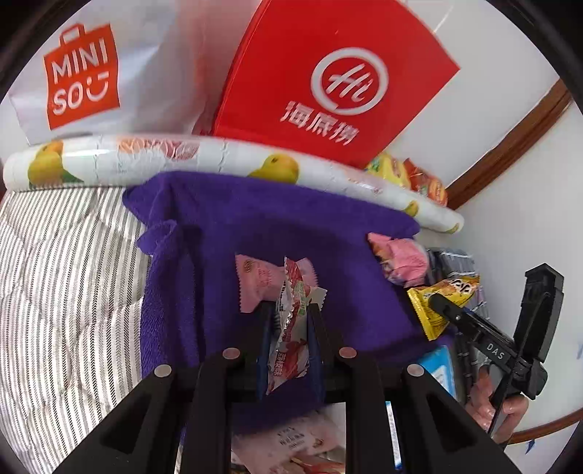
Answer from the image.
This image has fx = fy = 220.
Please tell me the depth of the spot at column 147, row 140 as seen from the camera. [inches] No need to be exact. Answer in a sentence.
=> It's roughly 6 inches from the lens.
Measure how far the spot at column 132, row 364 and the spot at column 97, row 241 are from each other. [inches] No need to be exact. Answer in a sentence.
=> I get 4 inches.
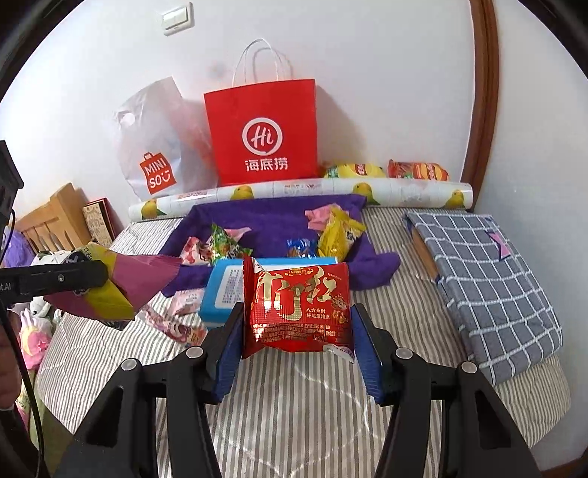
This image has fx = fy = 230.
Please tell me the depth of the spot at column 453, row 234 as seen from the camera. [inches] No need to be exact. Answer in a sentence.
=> It's roughly 14 inches from the lens.
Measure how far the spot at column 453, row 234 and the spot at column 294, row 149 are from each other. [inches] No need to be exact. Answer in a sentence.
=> I get 14 inches.
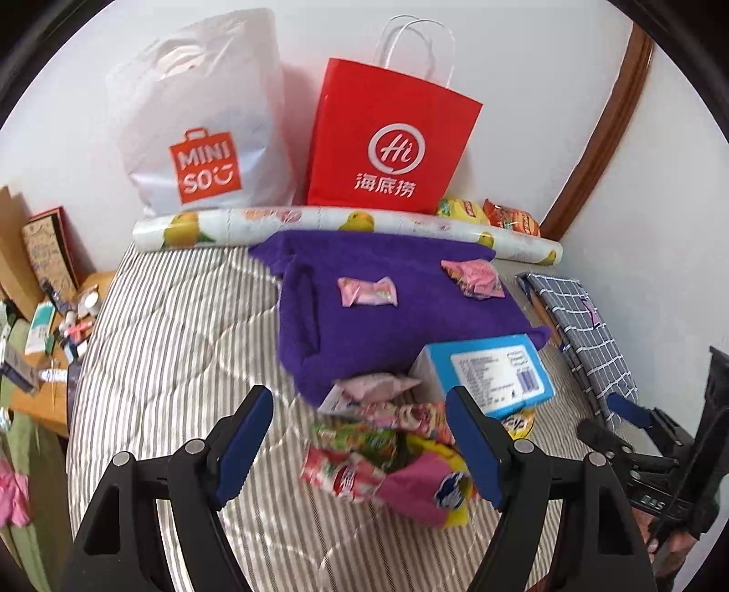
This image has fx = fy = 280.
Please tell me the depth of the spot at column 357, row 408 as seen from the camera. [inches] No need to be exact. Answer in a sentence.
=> It's roughly 9 inches from the lens.
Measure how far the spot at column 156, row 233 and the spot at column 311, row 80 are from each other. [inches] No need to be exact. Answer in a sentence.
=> I get 13 inches.
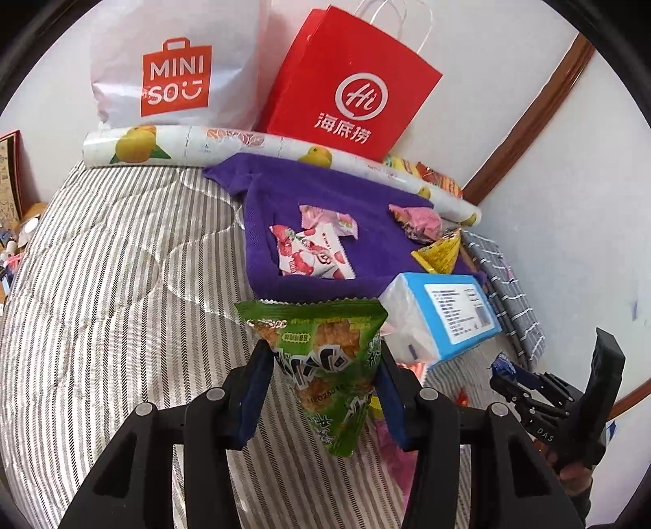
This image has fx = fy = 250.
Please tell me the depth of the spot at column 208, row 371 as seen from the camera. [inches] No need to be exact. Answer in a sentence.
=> It's roughly 6 inches from the lens.
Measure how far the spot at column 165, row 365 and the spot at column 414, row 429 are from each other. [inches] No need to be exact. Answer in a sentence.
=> I get 6 inches.
